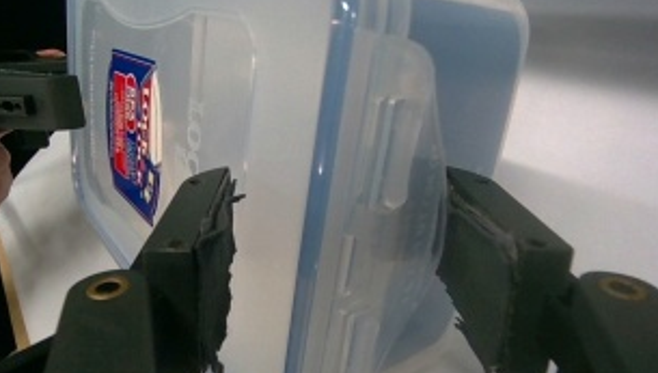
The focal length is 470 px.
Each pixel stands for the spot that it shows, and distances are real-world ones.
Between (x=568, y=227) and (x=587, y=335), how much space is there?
9.9cm

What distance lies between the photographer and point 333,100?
0.076 meters

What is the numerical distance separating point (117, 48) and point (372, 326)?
16.6 centimetres

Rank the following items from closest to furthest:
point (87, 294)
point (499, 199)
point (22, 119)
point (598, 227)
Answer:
point (87, 294) < point (499, 199) < point (598, 227) < point (22, 119)

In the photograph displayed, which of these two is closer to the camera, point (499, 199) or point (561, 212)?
point (499, 199)

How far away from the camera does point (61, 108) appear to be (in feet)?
0.659

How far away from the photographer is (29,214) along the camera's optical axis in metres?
0.373

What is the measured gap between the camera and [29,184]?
40.5cm

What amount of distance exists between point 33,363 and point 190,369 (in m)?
0.022

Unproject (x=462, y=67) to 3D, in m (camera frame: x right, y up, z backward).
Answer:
(0.027, 0.025, -0.098)

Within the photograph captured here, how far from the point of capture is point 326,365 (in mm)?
92

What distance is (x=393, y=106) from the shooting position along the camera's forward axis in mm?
79

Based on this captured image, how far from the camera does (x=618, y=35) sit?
0.173 metres

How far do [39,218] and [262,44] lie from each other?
0.343 meters

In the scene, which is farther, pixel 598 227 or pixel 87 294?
pixel 598 227

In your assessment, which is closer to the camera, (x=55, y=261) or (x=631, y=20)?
(x=631, y=20)

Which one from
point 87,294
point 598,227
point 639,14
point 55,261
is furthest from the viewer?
point 55,261

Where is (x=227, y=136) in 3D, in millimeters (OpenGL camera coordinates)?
(-28, 14, -126)

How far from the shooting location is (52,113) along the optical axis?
199 millimetres

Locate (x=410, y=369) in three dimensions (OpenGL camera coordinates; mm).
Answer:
(26, -59, -154)

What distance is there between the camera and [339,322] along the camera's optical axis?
9.0 cm

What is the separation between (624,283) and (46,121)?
0.715 ft
